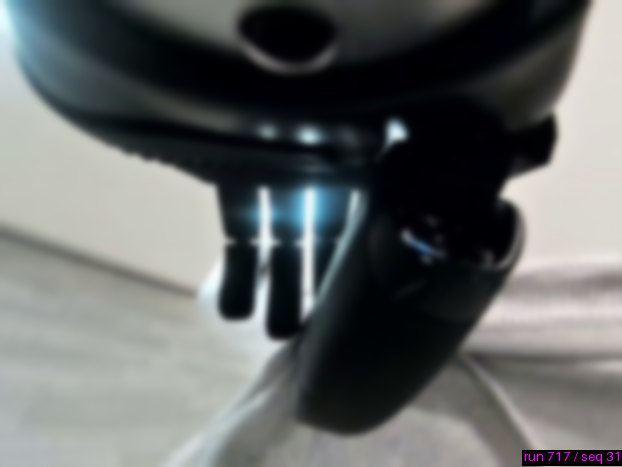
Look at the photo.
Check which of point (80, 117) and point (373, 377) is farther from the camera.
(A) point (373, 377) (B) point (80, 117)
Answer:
(A)
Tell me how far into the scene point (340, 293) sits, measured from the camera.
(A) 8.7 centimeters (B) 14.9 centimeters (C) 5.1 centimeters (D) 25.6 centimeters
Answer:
(A)
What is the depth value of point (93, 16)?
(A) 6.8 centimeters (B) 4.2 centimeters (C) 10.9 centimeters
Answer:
(B)
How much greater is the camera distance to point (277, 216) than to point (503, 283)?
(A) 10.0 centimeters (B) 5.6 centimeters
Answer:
(B)
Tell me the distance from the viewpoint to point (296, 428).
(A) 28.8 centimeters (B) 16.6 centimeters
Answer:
(B)
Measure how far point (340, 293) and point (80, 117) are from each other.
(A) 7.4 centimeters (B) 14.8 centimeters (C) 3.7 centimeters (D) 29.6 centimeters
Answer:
(A)
